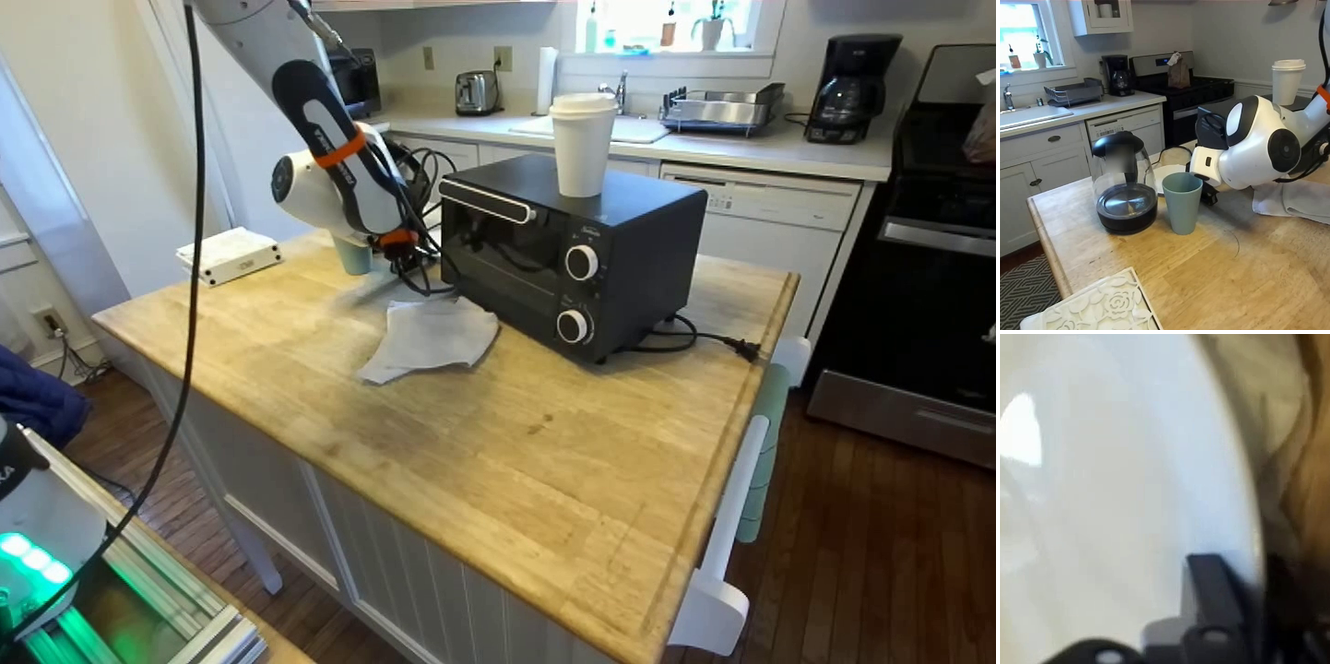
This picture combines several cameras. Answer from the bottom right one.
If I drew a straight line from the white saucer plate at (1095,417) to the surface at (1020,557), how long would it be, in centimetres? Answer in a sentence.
The white saucer plate at (1095,417) and the surface at (1020,557) sit about 6.2 centimetres from each other.
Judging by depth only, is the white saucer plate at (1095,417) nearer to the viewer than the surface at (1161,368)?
nope
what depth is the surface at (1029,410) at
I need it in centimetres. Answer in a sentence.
The surface at (1029,410) appears at a camera distance of 23.2 centimetres.
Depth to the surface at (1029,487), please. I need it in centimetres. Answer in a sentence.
The surface at (1029,487) appears at a camera distance of 23.9 centimetres.
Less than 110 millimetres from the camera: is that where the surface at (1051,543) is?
nope
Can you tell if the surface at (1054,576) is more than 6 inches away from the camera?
yep
